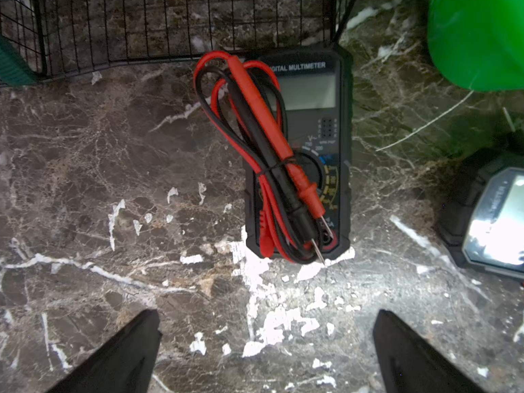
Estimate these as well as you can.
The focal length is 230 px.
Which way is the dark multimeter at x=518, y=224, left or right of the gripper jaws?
right
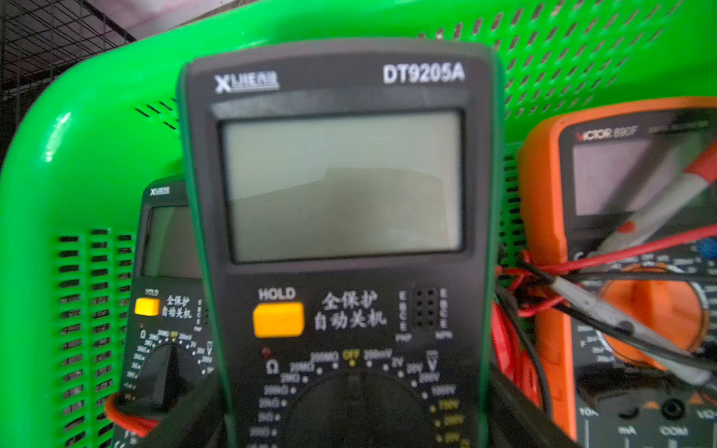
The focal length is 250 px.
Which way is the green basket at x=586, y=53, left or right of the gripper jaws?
right
